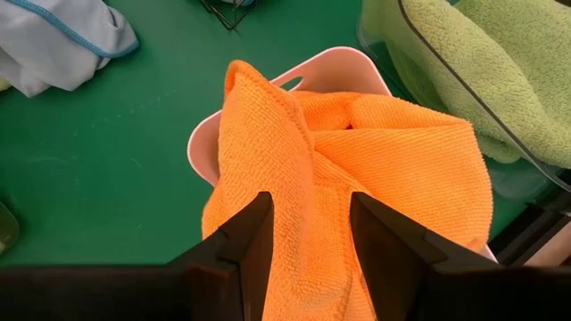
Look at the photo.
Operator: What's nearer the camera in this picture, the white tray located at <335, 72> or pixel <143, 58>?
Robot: The white tray located at <335, 72> is the nearer one.
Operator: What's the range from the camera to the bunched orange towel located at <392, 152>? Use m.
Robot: Its depth is about 0.167 m.
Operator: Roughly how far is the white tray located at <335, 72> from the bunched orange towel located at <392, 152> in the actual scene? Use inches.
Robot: That's roughly 3.0 in.
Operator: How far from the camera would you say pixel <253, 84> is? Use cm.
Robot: The camera is 13.4 cm from pixel <253, 84>.
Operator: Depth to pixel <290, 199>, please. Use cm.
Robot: Around 13.1 cm.
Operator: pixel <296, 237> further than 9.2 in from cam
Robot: no
